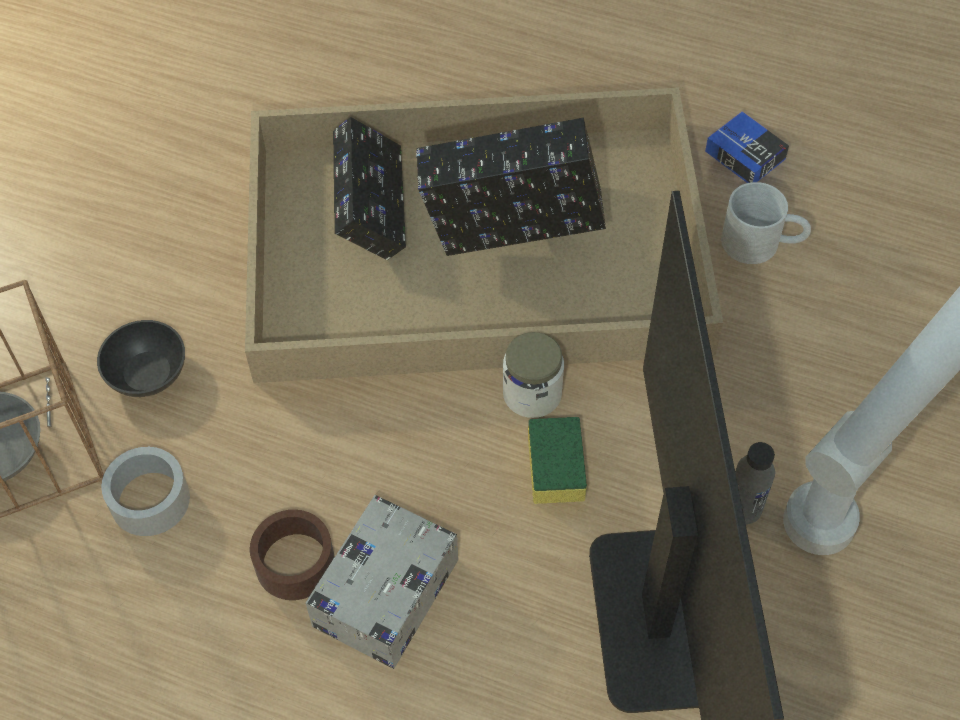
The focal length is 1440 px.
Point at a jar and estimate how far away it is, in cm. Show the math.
Location: (533, 375)
Endpoints: (533, 332), (533, 417)
Size in the image = 417 - 332 = 85 px
Real size: about 11.0 cm
Depth = focal length * real size / size in the image = 1440 * 11.0 / 85 = 186.4 cm
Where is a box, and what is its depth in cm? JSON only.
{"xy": [368, 189], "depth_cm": 193.1}
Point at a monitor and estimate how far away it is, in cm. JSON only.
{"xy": [685, 537], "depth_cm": 142.9}
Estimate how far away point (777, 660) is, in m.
1.649
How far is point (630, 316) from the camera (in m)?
1.903
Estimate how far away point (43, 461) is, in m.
1.697
